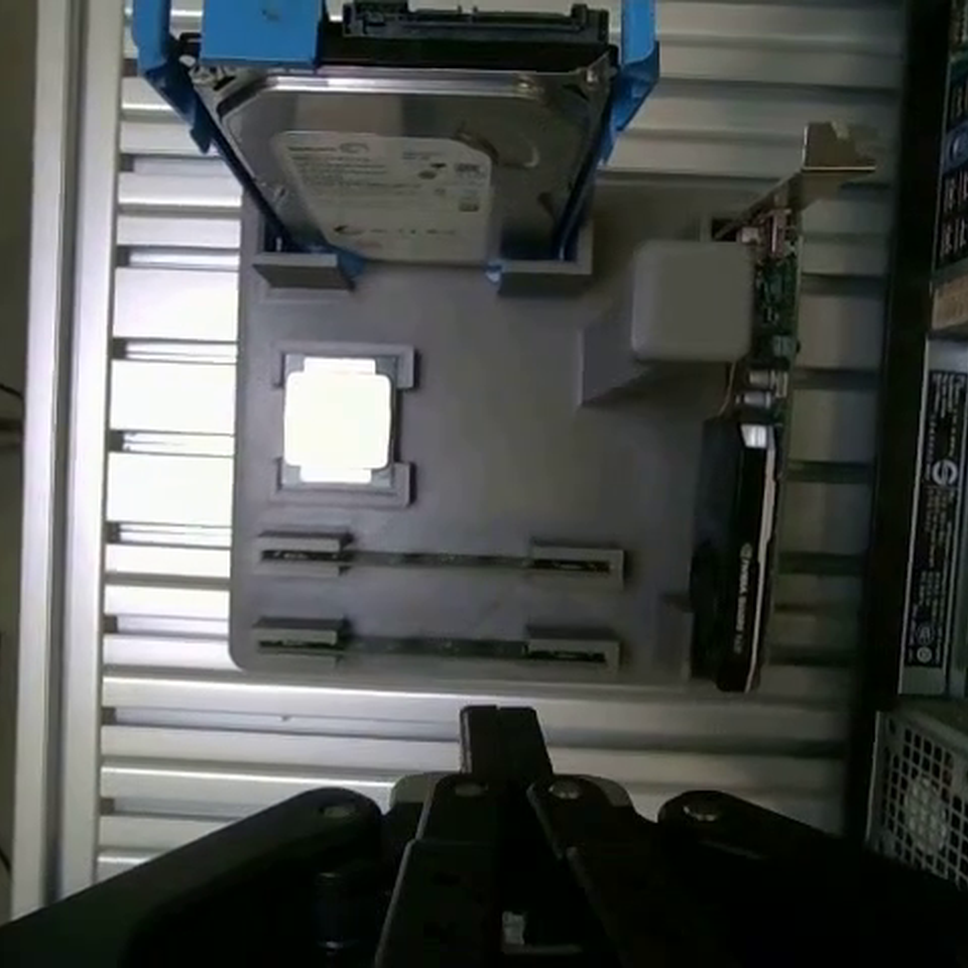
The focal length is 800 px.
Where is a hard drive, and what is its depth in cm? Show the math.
Location: (398, 174)
Opposite edges: (194, 133), (616, 133)
Size in pixels = 616 - 194 = 422 px
Actual size ~ 11.0 cm
Distance = focal length * actual size / size in pixels = 800 * 11.0 / 422 = 20.9 cm
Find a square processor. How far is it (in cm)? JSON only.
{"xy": [339, 424], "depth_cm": 31.7}
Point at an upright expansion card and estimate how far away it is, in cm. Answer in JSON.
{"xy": [743, 517], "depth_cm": 25.5}
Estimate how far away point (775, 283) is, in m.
0.253
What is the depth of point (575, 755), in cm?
33.7
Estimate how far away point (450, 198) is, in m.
0.249
